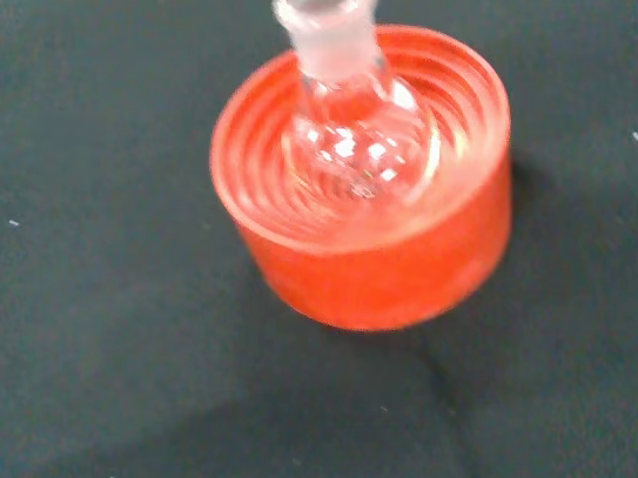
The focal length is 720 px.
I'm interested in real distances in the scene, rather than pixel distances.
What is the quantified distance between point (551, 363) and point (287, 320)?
0.088 m

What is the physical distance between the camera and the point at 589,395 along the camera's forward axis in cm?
21.2

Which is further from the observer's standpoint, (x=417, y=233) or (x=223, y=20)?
(x=223, y=20)

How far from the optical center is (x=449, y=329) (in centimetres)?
23.4

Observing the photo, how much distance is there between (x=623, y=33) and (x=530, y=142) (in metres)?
0.068

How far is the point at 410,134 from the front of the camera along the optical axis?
219 millimetres

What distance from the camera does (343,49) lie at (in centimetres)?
19.5

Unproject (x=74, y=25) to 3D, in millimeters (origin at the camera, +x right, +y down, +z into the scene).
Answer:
(-127, -112, 381)

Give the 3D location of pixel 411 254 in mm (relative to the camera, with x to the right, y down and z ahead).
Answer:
(27, 4, 207)

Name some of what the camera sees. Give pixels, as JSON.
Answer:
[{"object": "red ribbed ring stand", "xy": [385, 260]}, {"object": "small clear round-bottom flask", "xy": [356, 125]}]

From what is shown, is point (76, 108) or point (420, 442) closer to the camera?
point (420, 442)

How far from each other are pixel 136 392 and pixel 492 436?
119mm

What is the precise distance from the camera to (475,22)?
31.5 cm

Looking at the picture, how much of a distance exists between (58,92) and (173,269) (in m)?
0.134

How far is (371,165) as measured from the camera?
21.9 cm

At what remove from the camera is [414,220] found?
0.693 feet

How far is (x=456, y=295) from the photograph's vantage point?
23.5 centimetres
